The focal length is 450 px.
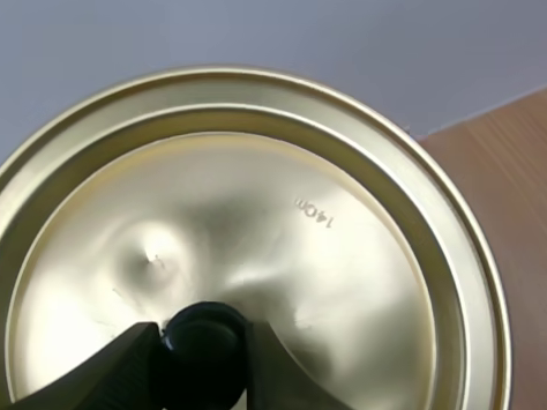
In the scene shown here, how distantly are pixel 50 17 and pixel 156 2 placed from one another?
0.061 meters

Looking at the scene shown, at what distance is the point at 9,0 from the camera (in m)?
0.244

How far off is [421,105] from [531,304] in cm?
19.5

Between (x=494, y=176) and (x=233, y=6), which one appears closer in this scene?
(x=233, y=6)

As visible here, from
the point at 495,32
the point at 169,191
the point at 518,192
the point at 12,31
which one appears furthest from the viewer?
the point at 518,192

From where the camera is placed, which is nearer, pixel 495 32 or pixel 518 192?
pixel 495 32

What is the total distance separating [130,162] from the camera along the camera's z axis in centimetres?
15.8

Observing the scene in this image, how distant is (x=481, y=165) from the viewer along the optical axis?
448 mm

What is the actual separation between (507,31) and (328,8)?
0.549ft

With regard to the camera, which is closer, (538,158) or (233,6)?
(233,6)

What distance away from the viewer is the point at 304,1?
0.277 meters

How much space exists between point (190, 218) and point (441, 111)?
34.9 cm

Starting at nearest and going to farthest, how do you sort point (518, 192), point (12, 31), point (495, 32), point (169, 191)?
1. point (169, 191)
2. point (12, 31)
3. point (495, 32)
4. point (518, 192)

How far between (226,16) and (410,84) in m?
0.172

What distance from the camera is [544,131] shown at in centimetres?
45.4

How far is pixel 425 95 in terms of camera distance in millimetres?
399

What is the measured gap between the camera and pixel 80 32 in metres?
0.261

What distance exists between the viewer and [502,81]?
0.430 metres

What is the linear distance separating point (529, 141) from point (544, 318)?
17.5 cm

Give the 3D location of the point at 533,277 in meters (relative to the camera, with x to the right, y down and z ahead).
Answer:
(0.225, 0.063, 0.395)

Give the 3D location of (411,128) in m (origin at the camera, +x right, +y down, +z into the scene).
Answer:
(0.132, -0.073, 0.442)

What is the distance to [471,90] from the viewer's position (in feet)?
1.384

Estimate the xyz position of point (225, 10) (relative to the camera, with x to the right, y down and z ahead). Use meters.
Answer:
(-0.029, -0.115, 0.269)
